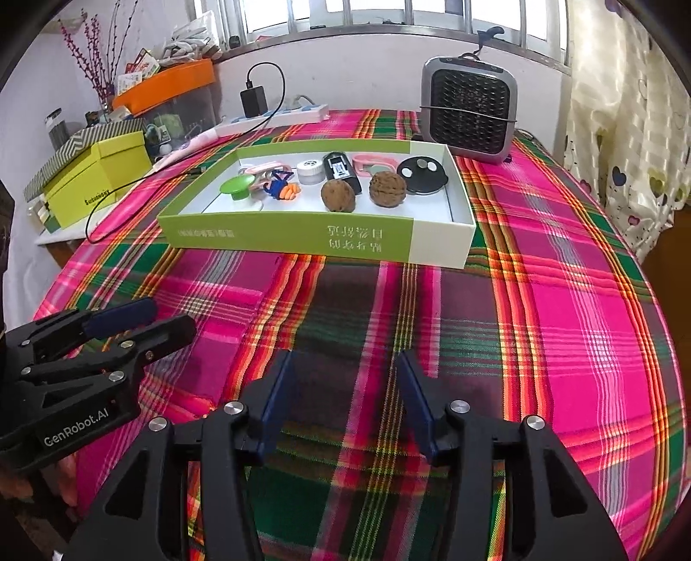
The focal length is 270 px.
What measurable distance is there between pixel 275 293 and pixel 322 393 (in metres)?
0.071

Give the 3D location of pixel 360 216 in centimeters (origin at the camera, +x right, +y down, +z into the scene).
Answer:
(1.0, -4.1, 14.5)

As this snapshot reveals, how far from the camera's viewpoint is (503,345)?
12.4 cm

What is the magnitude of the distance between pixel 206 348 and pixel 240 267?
0.215 feet

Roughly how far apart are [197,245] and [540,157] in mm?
501

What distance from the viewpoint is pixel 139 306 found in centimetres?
14.1

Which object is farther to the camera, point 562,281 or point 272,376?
point 562,281

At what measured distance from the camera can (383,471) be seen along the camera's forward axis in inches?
3.63

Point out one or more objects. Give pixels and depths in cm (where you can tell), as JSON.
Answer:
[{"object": "green mushroom-shaped knob", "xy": [238, 188], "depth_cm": 19.9}, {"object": "black round disc", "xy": [421, 175], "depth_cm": 21.5}, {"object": "black case", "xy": [341, 171], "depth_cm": 21.8}, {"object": "orange-and-blue knotted cord", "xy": [283, 188]}, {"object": "small white jar", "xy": [310, 171], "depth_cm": 23.4}, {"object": "bench", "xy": [562, 345], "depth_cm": 11.7}]

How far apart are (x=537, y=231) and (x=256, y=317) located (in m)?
0.232

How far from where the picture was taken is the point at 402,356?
0.105 meters

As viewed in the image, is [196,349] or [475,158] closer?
[196,349]

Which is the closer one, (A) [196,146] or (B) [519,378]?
(B) [519,378]

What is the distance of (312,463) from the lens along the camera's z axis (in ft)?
0.318

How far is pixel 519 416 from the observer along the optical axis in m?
0.098

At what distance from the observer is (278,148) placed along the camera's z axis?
259mm

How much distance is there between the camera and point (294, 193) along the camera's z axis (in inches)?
9.19

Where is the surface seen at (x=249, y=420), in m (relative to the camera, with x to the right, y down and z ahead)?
(-0.028, 0.040, 0.070)
